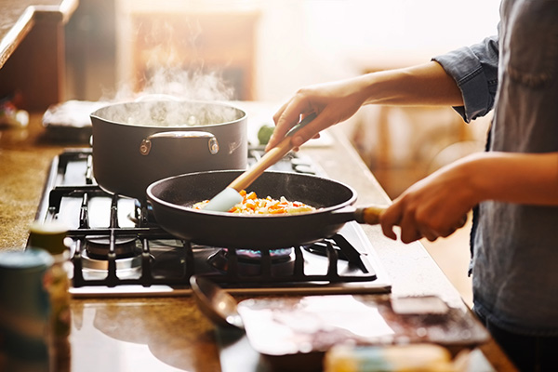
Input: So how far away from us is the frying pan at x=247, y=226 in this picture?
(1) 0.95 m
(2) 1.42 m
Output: 2
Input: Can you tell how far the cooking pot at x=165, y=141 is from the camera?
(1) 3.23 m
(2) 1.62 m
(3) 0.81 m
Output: 2
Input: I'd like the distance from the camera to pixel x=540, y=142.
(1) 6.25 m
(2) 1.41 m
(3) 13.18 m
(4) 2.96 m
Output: 2
